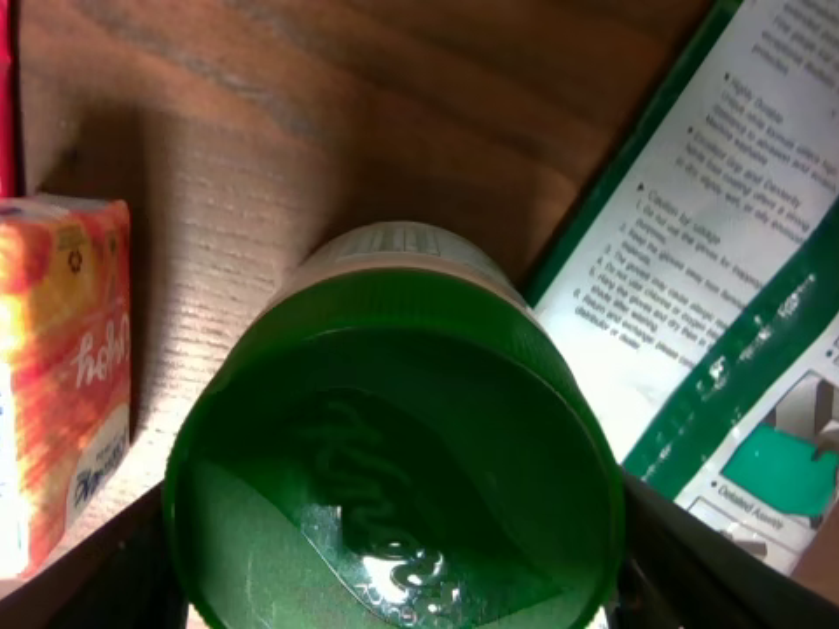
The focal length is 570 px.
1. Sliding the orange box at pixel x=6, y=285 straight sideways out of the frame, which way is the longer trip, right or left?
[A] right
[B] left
[A] right
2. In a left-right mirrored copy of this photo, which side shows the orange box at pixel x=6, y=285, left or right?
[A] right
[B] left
[A] right
